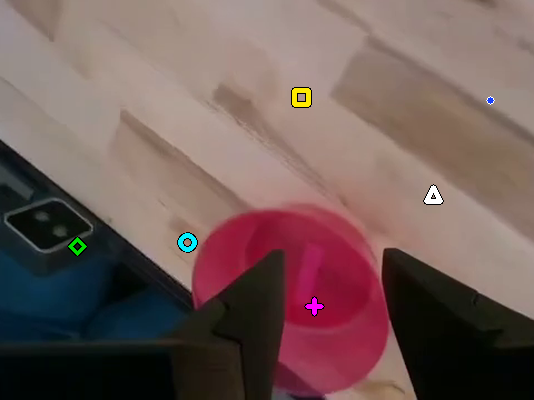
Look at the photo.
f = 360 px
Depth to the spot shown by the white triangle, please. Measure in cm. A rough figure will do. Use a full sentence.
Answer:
In camera coordinates, the spot shown by the white triangle has a depth of 20 centimetres.
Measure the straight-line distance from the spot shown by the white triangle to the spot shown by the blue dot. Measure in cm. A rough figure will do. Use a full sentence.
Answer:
The real-world distance between the spot shown by the white triangle and the spot shown by the blue dot is approximately 6 centimetres.
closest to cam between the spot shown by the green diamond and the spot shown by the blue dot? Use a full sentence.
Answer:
Comparing how far the spot shown by the green diamond and the spot shown by the blue dot are from the camera, the nearer is the spot shown by the blue dot.
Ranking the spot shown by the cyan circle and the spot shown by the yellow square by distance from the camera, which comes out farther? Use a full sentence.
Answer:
Of the spot shown by the cyan circle and the spot shown by the yellow square, the camera is farther from the spot shown by the cyan circle.
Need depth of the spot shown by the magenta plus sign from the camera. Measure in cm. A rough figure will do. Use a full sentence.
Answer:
The spot shown by the magenta plus sign is at a depth of 25 centimetres.
